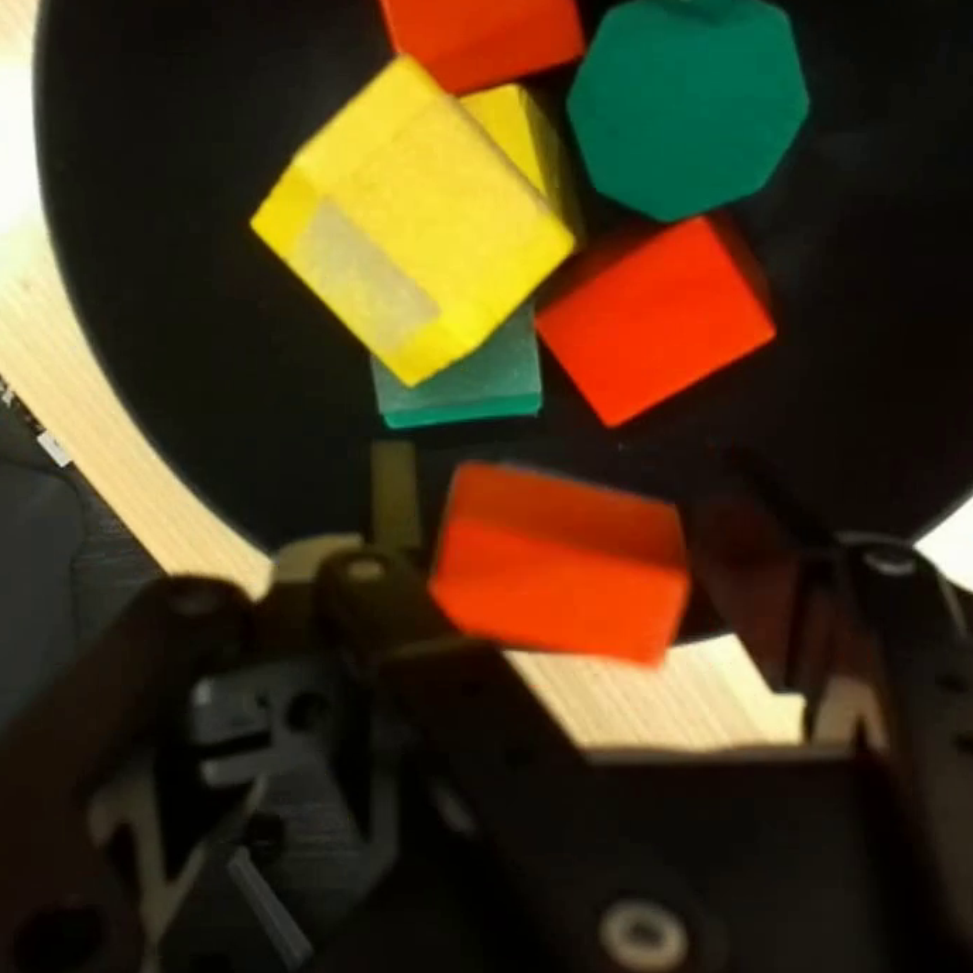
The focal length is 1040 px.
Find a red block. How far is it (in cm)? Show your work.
Location: (562, 562)
Opposite edges: (546, 651), (582, 482)
Span in pixels = √((582 - 546)² + (651 - 482)²) = 173 px
Real span ≈ 2.7 cm
Depth = focal length × real span / span in pixels = 1040 × 2.7 / 173 = 16.2 cm
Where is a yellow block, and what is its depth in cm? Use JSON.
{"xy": [414, 223], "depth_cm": 16.5}
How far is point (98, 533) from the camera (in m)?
1.446
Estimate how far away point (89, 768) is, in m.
0.090
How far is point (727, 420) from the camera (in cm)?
21.4
